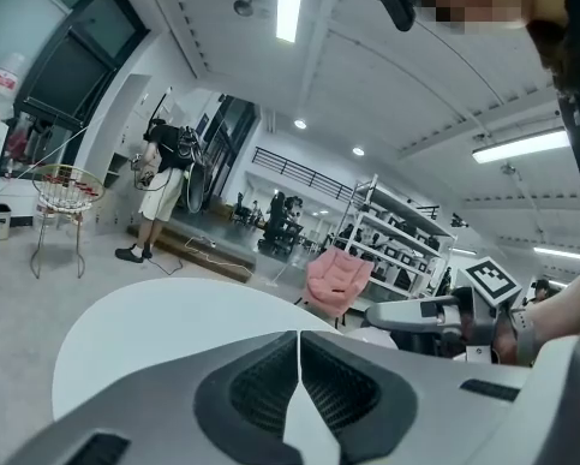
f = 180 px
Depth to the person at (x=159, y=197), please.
149 cm, roughly.
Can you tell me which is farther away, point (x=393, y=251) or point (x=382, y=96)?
The more distant is point (x=393, y=251).
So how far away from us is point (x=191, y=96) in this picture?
262 cm from the camera.
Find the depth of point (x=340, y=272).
Roughly 215 cm.
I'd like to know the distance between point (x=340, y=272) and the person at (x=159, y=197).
The distance is about 212 cm.
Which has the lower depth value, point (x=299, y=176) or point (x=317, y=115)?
It looks like point (x=317, y=115) is nearer.
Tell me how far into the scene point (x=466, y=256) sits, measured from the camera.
Estimated at 384 cm.
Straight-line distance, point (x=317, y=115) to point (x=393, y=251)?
It's about 255 cm.
